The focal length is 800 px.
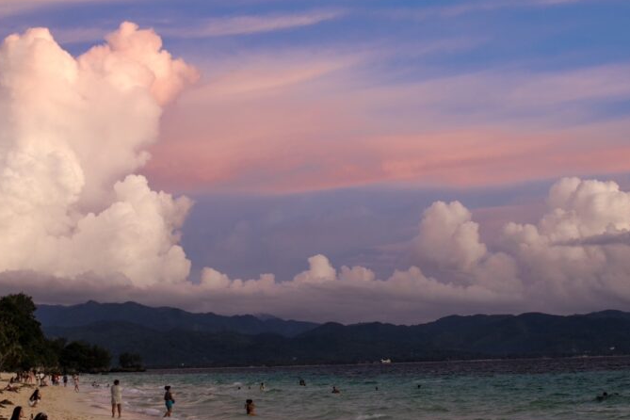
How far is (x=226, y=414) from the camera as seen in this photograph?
4918 centimetres

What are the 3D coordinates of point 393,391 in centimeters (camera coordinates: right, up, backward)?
(780, -1799, -7951)

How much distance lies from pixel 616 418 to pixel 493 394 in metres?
27.8

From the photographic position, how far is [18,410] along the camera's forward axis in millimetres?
20381

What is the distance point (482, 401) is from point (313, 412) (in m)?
13.8

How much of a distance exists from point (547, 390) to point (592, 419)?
3397cm

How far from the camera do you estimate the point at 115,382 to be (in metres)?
43.2

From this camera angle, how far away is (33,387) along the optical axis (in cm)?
8020

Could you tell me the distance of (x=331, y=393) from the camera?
79.0 m

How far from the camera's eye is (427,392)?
248 ft

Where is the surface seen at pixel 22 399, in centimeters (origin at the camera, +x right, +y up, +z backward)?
(-1934, -1255, -5412)

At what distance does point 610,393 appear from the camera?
2450 inches

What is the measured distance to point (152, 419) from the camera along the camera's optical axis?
44.9 m

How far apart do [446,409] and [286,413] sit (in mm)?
9923

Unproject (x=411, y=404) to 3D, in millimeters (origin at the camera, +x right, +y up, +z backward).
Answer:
(6683, -13475, -55482)

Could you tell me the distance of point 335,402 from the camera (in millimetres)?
61174

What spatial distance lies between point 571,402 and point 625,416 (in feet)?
43.7
